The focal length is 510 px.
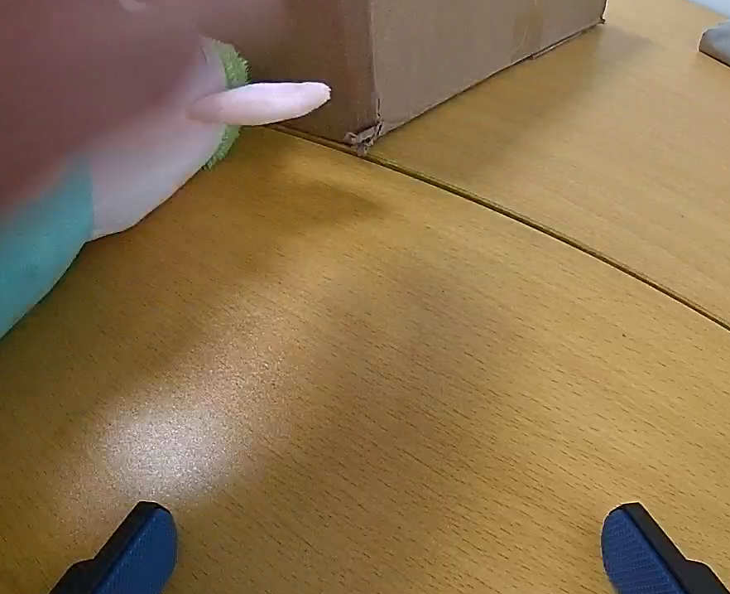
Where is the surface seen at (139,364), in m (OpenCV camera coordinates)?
(-0.073, 0.020, 0.153)

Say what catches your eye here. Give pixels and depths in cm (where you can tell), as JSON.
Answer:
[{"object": "box", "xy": [439, 20], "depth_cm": 21.5}, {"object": "teal-and-pink plush", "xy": [67, 219]}]

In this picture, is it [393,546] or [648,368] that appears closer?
[393,546]

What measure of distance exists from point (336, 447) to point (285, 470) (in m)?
0.01

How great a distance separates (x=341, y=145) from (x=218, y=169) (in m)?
0.06

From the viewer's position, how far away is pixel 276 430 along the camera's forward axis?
135mm

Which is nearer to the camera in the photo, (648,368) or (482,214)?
(648,368)

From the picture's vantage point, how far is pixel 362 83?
20.7 cm

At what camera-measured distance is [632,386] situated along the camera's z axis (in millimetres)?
139

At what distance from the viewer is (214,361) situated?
15.2 centimetres

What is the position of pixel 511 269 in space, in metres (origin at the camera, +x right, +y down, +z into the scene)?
(0.051, -0.010, 0.175)

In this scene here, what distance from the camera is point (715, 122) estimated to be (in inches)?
10.81

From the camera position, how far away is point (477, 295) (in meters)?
0.17

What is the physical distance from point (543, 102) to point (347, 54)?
0.13 meters

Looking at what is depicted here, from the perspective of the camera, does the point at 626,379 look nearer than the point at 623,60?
Yes

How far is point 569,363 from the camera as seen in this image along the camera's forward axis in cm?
14.6

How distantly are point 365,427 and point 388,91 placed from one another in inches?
5.99

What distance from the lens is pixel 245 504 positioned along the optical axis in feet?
0.39
